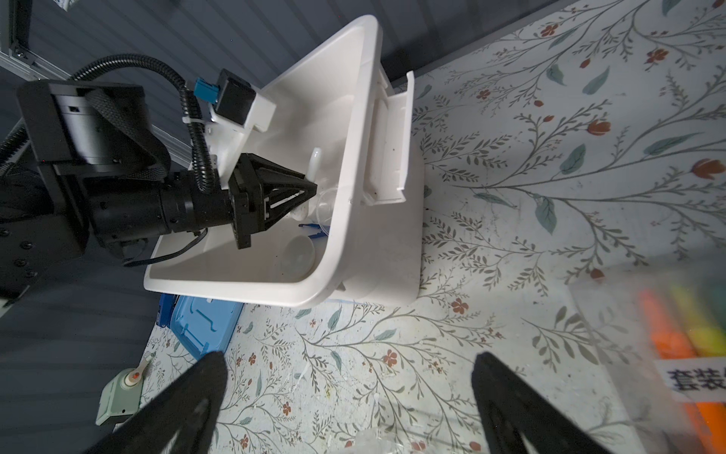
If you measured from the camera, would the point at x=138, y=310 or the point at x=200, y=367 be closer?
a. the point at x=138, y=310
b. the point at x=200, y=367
b.
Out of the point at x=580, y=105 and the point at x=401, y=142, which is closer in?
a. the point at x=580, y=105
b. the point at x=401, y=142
b.
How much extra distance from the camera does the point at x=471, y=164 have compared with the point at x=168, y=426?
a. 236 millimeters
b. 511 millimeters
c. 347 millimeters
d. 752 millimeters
a.
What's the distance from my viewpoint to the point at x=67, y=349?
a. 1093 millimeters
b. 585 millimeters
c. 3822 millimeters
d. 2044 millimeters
b.
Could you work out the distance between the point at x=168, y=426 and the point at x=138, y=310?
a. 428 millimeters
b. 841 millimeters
b.
